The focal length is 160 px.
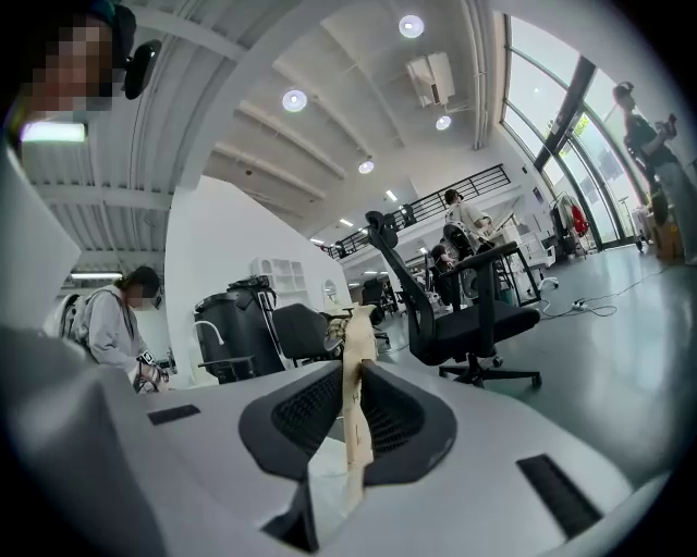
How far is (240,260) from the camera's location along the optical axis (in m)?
2.252

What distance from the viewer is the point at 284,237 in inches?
131.04

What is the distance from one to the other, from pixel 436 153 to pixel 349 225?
14.854ft

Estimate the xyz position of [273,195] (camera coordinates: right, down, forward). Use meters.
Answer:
(-2.976, -3.304, 5.660)

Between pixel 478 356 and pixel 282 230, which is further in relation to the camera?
pixel 282 230

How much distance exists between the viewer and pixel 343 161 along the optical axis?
5361 mm

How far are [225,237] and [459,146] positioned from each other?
724.2cm

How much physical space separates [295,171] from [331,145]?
5.191 feet

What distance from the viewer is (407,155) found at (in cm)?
505.2

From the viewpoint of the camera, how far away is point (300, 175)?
5435mm

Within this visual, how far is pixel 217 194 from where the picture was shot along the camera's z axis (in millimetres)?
2161

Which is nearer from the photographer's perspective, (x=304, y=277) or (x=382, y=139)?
(x=304, y=277)

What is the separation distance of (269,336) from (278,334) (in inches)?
4.66

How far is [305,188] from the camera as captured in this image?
5.846m

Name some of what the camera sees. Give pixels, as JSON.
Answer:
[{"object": "handle", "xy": [355, 403]}]

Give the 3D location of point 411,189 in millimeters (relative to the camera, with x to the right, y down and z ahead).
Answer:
(2387, -3565, 5811)

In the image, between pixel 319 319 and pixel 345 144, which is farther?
pixel 345 144

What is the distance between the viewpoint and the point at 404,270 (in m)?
0.666
